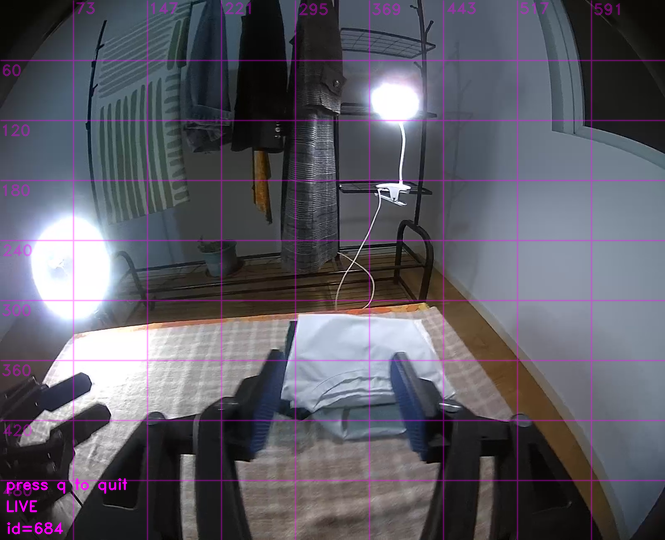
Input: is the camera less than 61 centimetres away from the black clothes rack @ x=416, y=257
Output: No
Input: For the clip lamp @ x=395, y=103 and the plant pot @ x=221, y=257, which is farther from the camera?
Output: The plant pot
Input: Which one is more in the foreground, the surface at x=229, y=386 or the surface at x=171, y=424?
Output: The surface at x=171, y=424
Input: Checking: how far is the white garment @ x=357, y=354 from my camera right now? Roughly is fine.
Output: 43 centimetres
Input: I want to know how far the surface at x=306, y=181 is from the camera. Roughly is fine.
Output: 67 centimetres
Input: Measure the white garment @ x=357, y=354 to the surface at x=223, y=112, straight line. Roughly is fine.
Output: 69 centimetres
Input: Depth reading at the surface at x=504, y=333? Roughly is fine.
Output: 97 centimetres
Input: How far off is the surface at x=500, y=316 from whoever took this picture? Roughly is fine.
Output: 102 centimetres
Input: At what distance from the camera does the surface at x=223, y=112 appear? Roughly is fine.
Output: 53 centimetres
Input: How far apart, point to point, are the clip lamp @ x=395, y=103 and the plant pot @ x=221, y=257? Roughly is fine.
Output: 83 centimetres
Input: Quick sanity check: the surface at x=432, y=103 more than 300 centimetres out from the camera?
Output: No
